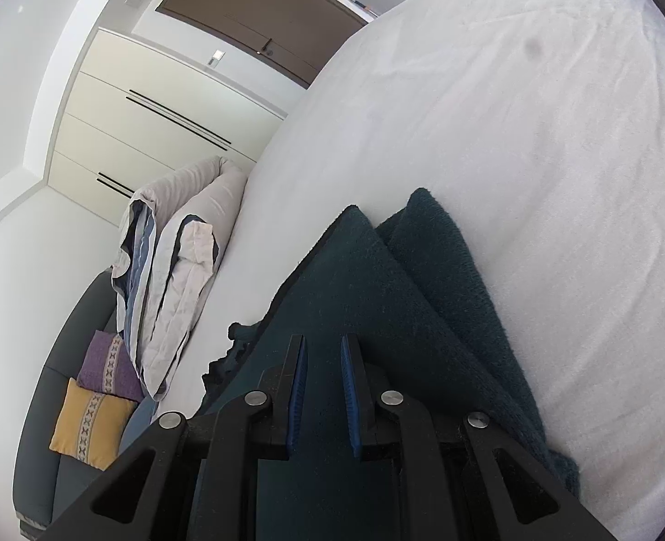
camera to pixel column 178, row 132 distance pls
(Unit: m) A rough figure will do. 1.75 m.
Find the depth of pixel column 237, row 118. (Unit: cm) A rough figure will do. 179 cm.
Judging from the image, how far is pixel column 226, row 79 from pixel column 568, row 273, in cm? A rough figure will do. 231 cm.
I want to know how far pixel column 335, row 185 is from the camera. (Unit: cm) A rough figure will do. 28 cm.
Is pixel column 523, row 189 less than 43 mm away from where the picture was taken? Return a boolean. False
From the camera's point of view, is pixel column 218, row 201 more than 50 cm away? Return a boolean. True
